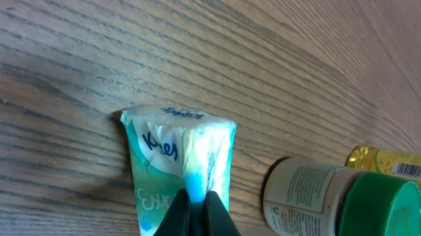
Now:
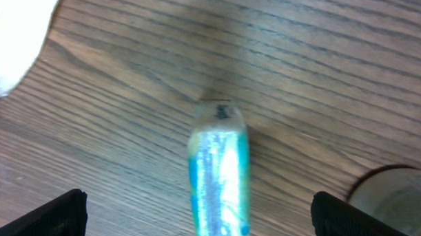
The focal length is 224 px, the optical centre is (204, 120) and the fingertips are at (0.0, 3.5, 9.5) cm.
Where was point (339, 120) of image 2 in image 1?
[244, 126]
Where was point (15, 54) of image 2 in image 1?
out of view
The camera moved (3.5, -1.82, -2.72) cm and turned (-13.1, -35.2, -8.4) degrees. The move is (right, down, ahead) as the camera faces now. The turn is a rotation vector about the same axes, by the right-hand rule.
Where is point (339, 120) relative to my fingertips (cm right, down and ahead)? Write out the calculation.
In image 1: (244, 126)
Lens distortion: small
With the camera's turn undone = (244, 126) rotated by (13.1, 35.2, 8.4) degrees = (436, 86)
Parallax in x = 436 − 339 = 97 px
Pixels from centre = 436 − 204 = 232 px
Depth = (focal length × move right − pixels from centre × move ahead) ÷ parallax = (224 × 3.5 − 232 × (-2.72)) ÷ 97 = (784 − (-631.04)) ÷ 97 = 1415.04 ÷ 97 = 14.6 cm
Right of the camera = (x − centre x) × depth ÷ focal length = (339 − 204) × 14.6 ÷ 224 = 8.8 cm
Down from the camera = (y − centre y) × depth ÷ focal length = (120 − 120) × 14.6 ÷ 224 = 0.0 cm
Offset = (right, down, depth) − fingertips = (8.8, 0.0, 14.6) − (0.0, 3.5, 9.5) = (8.8, -3.5, 5.1) cm
Is that point where the fingertips would close? no
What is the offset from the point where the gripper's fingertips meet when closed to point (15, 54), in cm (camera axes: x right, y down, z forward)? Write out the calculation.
In image 1: out of view, so can't triangulate
Depth by eye ≈ 13.9 cm
Right of the camera ≈ -11.9 cm
Down from the camera ≈ -4.1 cm
Offset = (right, down, depth) − fingertips = (-11.9, -4.1, 13.9) − (0.0, 3.5, 9.5) = (-11.9, -7.6, 4.4) cm
Is that point where the fingertips would close? no
